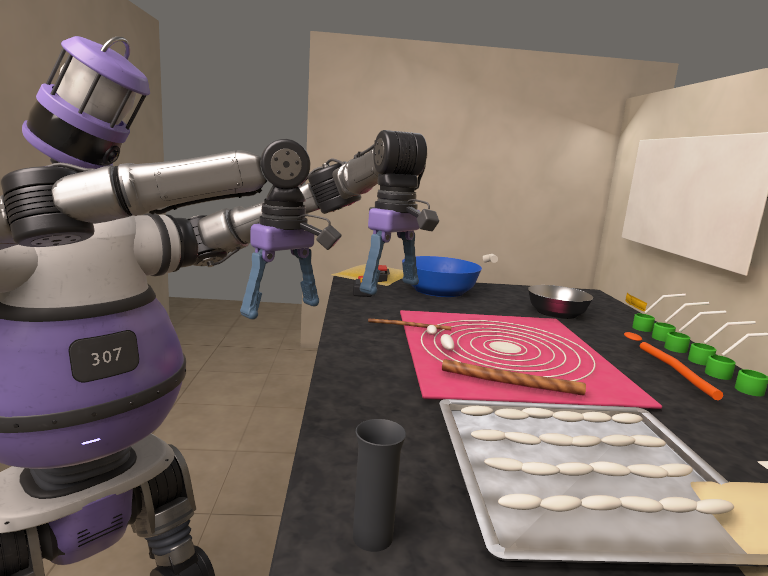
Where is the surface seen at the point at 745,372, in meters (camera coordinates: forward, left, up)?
(1.776, -1.275, -0.298)

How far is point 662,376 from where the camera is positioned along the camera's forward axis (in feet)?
5.969

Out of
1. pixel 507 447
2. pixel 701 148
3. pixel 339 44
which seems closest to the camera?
pixel 507 447

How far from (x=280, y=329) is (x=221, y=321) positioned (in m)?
0.529

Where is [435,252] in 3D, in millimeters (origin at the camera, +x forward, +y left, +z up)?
(3687, -377, 260)

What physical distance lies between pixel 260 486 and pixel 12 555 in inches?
49.30

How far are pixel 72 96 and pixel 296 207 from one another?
46.9 cm

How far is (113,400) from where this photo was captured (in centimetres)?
94.6

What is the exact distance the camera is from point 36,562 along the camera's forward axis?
104.4 centimetres

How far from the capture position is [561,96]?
345.4 cm

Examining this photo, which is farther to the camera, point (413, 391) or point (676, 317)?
point (676, 317)

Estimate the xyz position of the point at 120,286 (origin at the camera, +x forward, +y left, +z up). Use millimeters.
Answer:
(954, 499, 3)

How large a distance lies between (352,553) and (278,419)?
6.426ft

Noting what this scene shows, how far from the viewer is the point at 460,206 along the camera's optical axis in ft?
11.847

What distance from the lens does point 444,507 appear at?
104.2 centimetres

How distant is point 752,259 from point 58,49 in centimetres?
327.1

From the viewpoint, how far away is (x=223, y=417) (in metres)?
2.753

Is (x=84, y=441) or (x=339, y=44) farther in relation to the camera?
(x=339, y=44)

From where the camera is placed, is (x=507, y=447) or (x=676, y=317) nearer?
(x=507, y=447)

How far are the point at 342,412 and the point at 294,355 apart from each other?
2.334 m

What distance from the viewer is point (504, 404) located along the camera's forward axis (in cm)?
145.3

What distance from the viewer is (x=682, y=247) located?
260.4 cm

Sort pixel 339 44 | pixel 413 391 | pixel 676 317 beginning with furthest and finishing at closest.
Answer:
pixel 339 44
pixel 676 317
pixel 413 391
